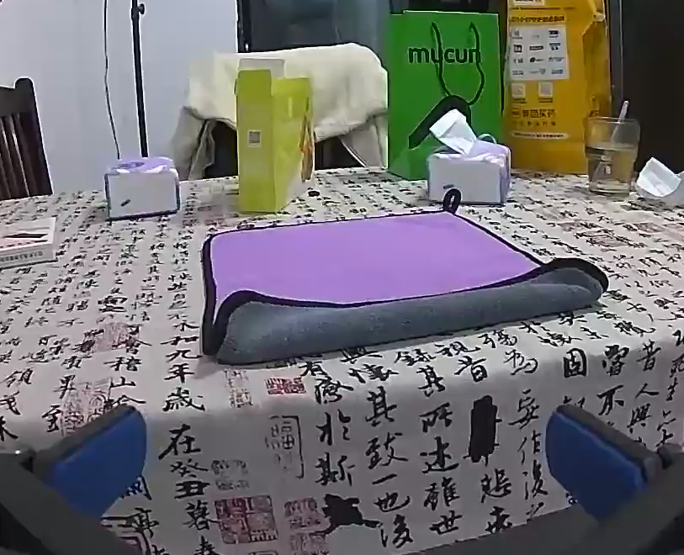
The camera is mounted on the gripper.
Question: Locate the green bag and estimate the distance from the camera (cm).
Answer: [444, 92], 96.5 centimeters

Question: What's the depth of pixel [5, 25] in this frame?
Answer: Approximately 130.4 centimeters.

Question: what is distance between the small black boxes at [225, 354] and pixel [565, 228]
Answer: I can't tell, because I don't see any small black boxes.

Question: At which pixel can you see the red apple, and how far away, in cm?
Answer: I can't find the red apple in this picture.

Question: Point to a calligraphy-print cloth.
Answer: [436, 411]

